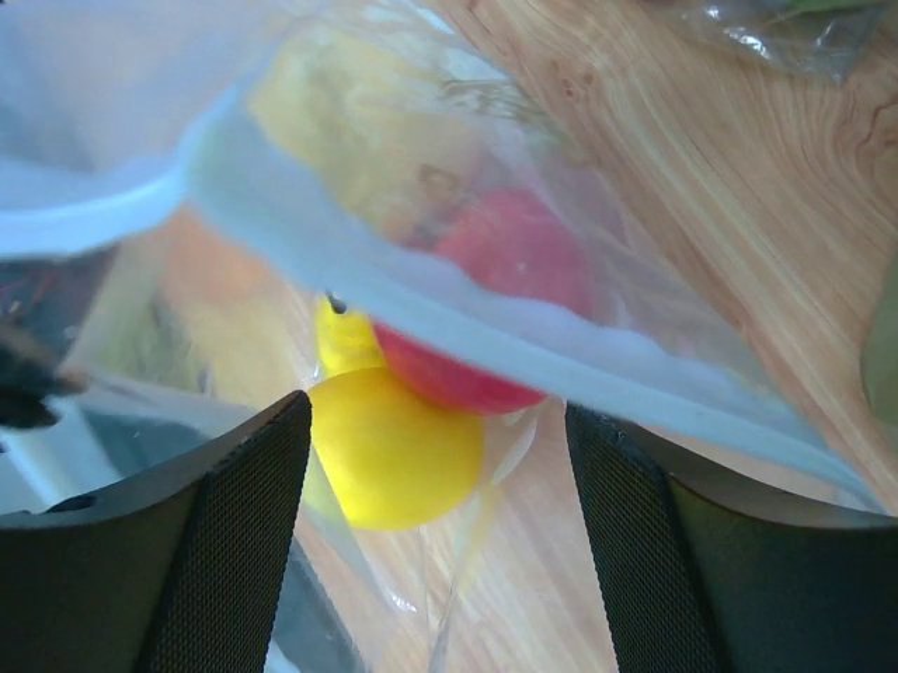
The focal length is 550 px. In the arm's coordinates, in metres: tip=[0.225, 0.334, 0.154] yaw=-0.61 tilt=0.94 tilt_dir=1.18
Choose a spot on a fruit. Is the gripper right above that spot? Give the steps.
Fruit: pixel (400, 456)
Spot straight below the gripper: (482, 394)
Error right in the picture ≈ -0.030 m
Error up in the picture ≈ -0.023 m
Picture right, in the arm's axes = (cos(yaw), sin(yaw)) = (cos(-0.61), sin(-0.61)) = (0.820, -0.573)
Picture up, in the arm's axes = (-sin(yaw), cos(yaw)) = (0.573, 0.820)
Move = error right · picture right + error up · picture up = -0.030 · (0.820, -0.573) + (-0.023) · (0.573, 0.820) = (-0.038, -0.002) m
Goal = tip + move = (0.225, 0.334) + (-0.038, -0.002) = (0.187, 0.332) m
Distance to move = √((-0.038)² + (-0.002)²) = 0.038 m
Lined up (within 0.02 m)? 0.038 ≥ 0.02, so no
